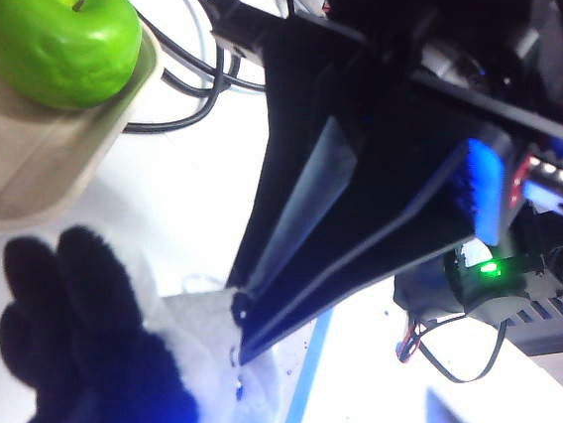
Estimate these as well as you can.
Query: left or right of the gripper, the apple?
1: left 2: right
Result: 1
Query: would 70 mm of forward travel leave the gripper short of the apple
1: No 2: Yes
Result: 2
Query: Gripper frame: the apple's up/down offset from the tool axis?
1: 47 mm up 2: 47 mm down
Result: 1
